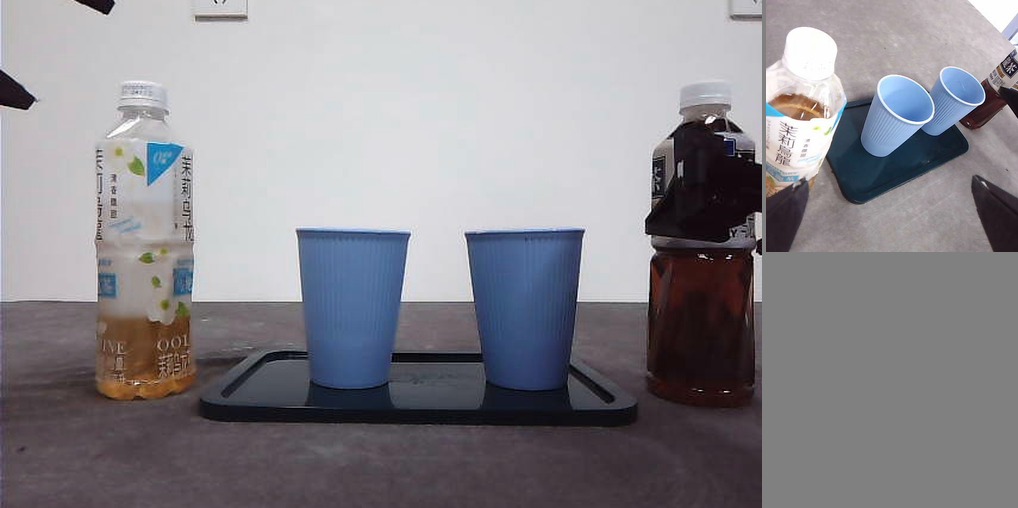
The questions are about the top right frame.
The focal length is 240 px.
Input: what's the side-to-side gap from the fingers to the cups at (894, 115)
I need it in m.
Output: Right by 0.004 m
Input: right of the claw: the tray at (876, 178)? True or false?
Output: False
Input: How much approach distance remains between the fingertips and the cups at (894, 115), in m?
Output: 0.165 m
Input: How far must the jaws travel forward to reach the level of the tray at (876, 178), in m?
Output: 0.193 m
